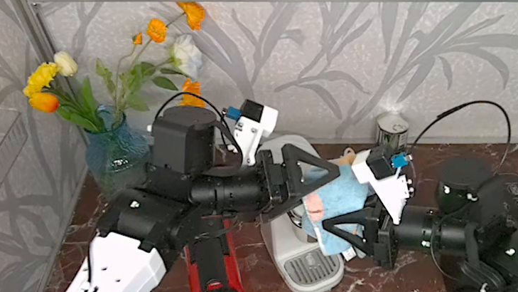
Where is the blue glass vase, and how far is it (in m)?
(110, 152), 1.051 m
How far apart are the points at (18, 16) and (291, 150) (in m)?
0.70
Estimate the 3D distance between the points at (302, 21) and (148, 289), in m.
0.69
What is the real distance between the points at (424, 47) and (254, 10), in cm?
35.7
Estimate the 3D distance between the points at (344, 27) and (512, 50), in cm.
35.8
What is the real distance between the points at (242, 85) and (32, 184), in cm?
47.2
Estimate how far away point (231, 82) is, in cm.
115.3
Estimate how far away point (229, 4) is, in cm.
101.1
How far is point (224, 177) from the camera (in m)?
0.61
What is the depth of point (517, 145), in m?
1.24
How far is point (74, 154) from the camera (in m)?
1.21
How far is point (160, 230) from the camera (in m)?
0.51
